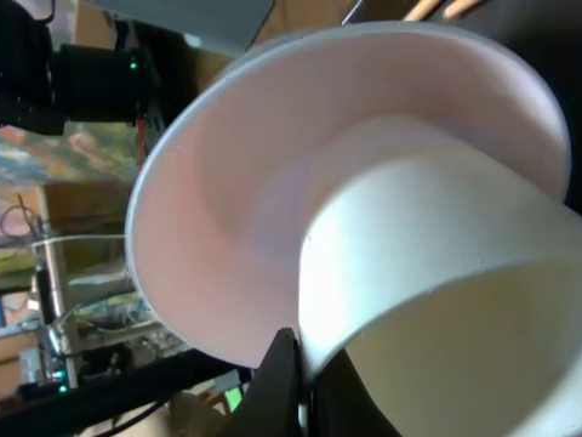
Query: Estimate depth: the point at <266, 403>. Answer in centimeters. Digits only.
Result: 6.3
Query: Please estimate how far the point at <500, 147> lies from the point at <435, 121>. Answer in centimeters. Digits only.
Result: 2.1
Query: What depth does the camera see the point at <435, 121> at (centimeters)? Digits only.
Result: 12.2
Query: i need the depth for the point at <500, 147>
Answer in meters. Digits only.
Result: 0.121
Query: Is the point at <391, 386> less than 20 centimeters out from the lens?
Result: yes
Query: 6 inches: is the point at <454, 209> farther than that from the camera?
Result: no
